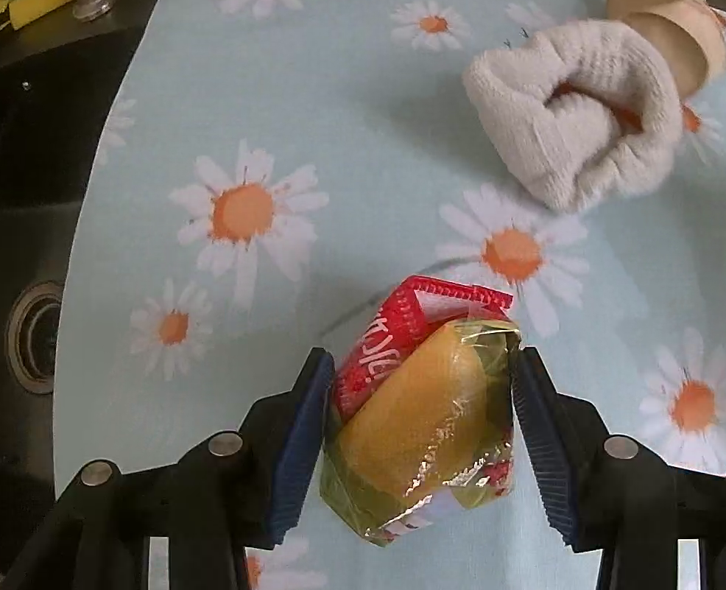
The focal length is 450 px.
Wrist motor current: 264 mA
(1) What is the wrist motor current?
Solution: 264 mA
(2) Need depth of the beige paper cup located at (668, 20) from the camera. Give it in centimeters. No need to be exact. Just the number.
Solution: 13
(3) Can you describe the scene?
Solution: A black two-fingered gripper is positioned around a shiny red and yellow packet on a pale blue surface printed with white daisies. A cream knitted item and a beige, round-rimmed object sit at the upper right. Part of a dark sink with a metal drain shows on the left.
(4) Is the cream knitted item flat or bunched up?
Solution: It is bunched up, with an opening in its middle.
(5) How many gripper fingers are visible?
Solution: Two gripper fingers are visible.
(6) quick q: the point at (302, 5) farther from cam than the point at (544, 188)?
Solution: yes
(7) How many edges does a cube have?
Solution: Twelve edges
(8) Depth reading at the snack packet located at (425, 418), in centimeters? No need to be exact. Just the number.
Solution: 10
